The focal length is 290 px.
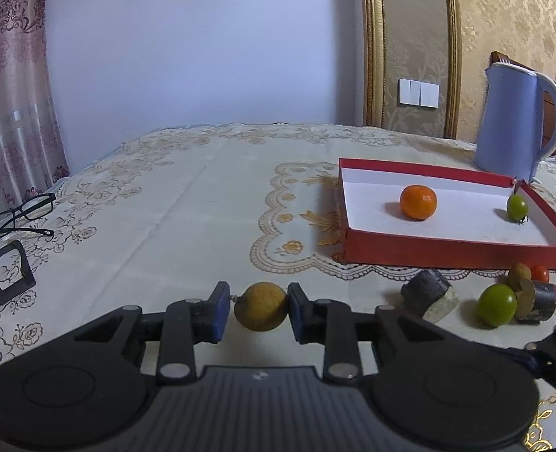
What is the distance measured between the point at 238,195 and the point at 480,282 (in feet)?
0.976

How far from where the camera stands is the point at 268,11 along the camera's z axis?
0.782m

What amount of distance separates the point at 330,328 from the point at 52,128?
1300 millimetres

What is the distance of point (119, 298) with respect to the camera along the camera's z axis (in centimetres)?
20.6

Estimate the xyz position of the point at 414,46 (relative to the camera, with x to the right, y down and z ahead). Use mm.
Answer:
(489, -616, 776)

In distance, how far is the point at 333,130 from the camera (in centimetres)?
67.1

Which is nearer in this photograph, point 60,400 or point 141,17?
point 60,400

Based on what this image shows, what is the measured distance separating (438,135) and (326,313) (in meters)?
1.101

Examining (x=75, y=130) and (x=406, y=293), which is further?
(x=75, y=130)

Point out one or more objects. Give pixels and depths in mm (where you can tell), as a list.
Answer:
- blue kettle [514, 120]
- small green tomato [517, 206]
- round yellow-brown fruit [261, 306]: 129 mm
- red tray [441, 251]: 222 mm

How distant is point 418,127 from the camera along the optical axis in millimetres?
927

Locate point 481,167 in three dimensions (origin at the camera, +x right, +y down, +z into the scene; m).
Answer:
(0.424, -0.117, 0.477)

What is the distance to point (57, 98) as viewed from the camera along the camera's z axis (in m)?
0.832

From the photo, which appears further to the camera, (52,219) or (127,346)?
(52,219)

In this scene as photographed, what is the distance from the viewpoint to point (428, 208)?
11.38 inches

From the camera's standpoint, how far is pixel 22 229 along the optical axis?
278 millimetres

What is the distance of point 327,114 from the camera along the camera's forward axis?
983mm

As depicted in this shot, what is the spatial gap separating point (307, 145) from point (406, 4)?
29.08 inches
